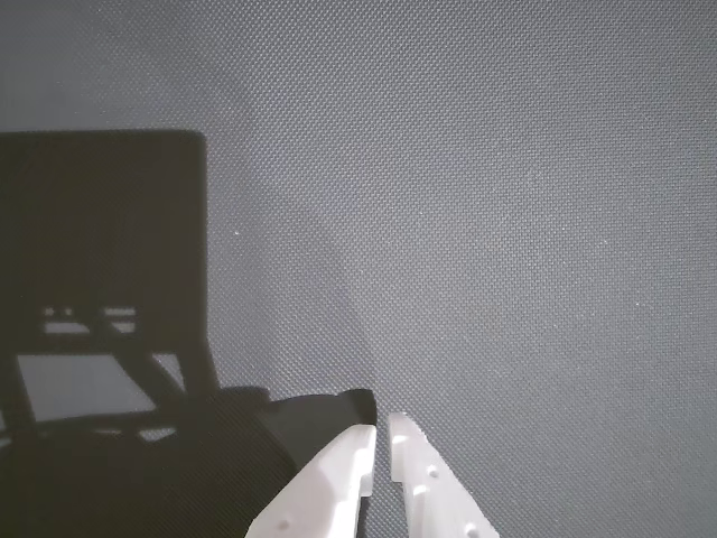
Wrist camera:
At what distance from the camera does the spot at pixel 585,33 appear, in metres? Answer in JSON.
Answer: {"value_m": 0.126}
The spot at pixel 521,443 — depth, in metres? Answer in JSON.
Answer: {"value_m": 0.133}
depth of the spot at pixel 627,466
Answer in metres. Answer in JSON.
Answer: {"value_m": 0.138}
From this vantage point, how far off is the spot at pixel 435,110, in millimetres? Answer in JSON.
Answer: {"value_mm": 127}
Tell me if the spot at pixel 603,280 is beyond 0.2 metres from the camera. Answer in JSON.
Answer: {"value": false}
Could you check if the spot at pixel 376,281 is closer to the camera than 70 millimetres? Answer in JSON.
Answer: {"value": false}
